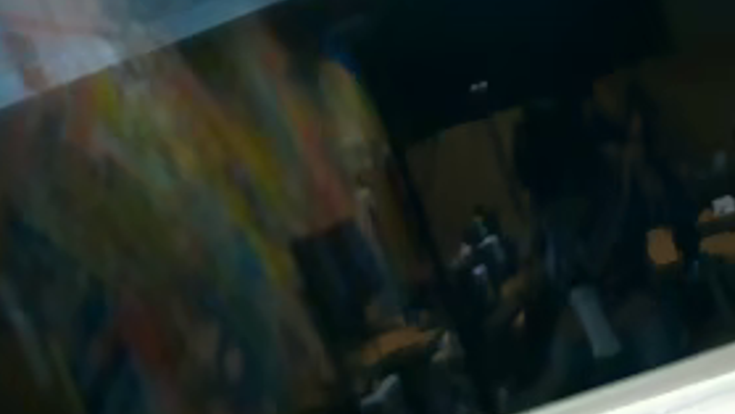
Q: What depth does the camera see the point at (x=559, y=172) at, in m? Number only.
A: 0.814
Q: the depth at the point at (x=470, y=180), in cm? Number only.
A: 83.5
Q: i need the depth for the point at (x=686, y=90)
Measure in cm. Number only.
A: 78.0
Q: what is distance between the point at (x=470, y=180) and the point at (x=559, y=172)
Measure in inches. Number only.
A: 3.4
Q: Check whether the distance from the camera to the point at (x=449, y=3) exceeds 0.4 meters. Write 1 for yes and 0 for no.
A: 1
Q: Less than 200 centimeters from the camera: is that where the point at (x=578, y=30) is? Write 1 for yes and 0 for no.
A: 1
